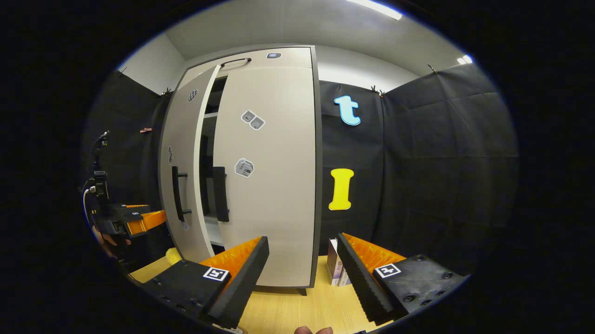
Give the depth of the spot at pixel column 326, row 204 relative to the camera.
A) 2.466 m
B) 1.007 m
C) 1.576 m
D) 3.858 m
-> B)
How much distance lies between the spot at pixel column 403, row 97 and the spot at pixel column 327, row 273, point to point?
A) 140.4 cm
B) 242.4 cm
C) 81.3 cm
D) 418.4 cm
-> A)
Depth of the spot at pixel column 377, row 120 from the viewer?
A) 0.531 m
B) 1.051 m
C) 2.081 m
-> B)
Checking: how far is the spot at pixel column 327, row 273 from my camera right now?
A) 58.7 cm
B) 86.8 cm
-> A)
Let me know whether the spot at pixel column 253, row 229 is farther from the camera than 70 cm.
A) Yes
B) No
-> B)
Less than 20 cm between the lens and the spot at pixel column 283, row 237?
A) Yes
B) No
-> B)
